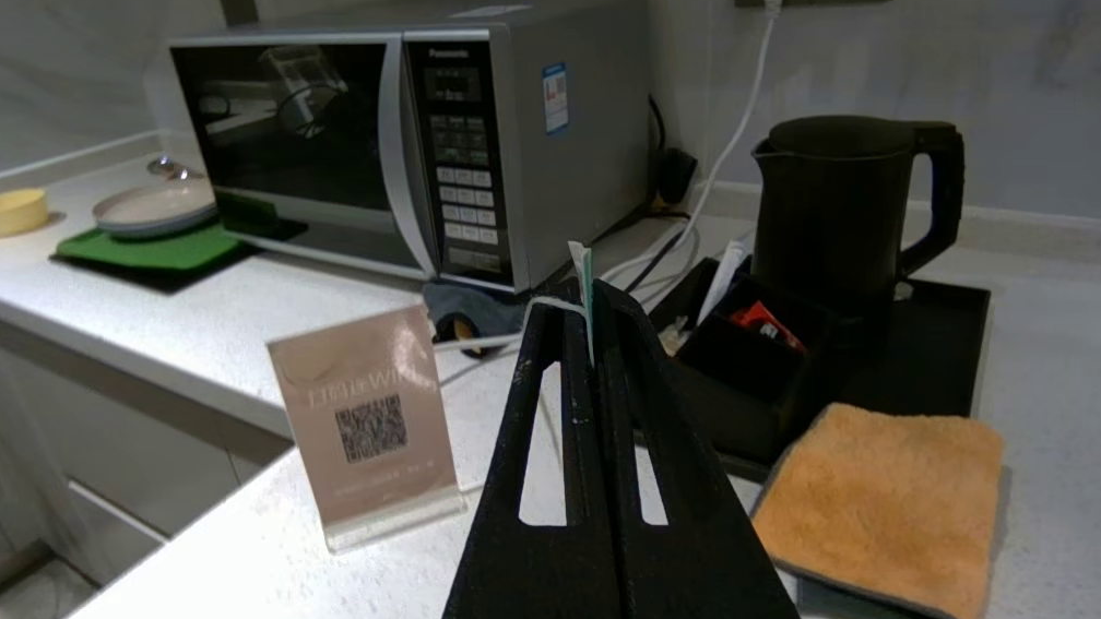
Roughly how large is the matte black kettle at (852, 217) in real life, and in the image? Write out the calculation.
Physical span ≈ 19.0 cm
Opposite edges: (758, 217), (959, 217)
Apparent span = 959 - 758 = 201 px
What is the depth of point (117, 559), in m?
1.273
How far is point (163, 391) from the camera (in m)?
0.823
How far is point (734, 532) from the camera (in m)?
0.081
